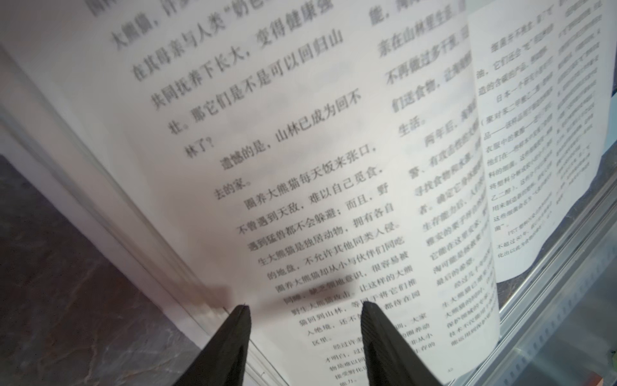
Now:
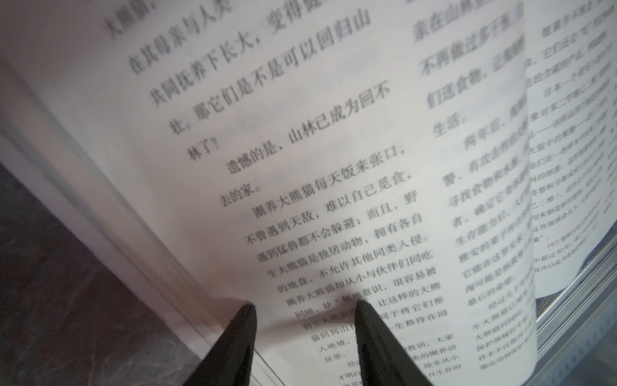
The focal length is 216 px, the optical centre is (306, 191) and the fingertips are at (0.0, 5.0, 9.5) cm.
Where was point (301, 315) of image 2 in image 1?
[289, 301]
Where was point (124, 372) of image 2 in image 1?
[124, 360]
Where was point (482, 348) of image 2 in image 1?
[451, 325]
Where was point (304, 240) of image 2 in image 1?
[291, 229]
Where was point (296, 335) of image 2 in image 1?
[285, 320]
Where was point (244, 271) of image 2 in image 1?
[236, 260]
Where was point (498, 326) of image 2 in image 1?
[463, 303]
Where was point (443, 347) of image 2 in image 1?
[418, 326]
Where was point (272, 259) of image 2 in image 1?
[262, 247]
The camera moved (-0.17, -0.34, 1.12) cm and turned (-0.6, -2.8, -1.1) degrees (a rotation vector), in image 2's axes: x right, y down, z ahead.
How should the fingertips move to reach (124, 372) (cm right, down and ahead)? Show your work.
In image 1: (124, 360)
Lens distortion: small
Corrected for the turn = (124, 360) rotated by (0.6, 2.8, 1.1) degrees = (140, 347)
Parallax in y = 347 - 372 = -25 px
Pixels from centre = 347 - 191 = 156 px
Depth = (focal length * move down - pixels from centre * move ahead) / parallax = (216 * (-0.34) - 156 * 1.12) / (-25) = (-73.44 - 174.72) / (-25) = -248.16 / (-25) = 9.9 cm
Right of the camera ≈ -8.4 cm
Down from the camera ≈ 7.8 cm
Offset = (right, down, depth) - fingertips = (-8.4, 7.8, 9.9) - (0.0, 5.0, 9.5) = (-8.4, 2.8, 0.4) cm
Between the fingers? no
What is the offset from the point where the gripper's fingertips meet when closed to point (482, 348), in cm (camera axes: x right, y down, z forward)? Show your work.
In image 1: (451, 325)
Lens distortion: small
Corrected for the turn = (451, 325) rotated by (0.6, 2.8, 1.1) degrees = (463, 329)
Parallax in x = 463 - 482 = -19 px
Pixels from centre = 463 - 306 = 157 px
Depth = (focal length * move right - pixels from centre * move ahead) / parallax = (216 * (-0.17) - 157 * 1.12) / (-19) = (-36.72 - 175.84) / (-19) = -212.56 / (-19) = 11.2 cm
Right of the camera ≈ 9.2 cm
Down from the camera ≈ 7.7 cm
Offset = (right, down, depth) - fingertips = (9.2, 7.7, 11.2) - (0.0, 5.0, 9.5) = (9.2, 2.7, 1.7) cm
Between the fingers? no
